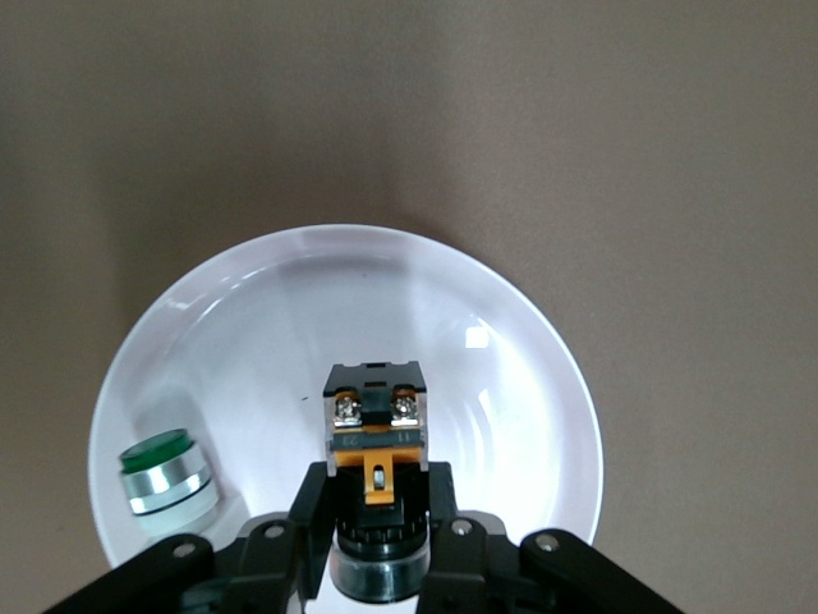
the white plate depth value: 7 in
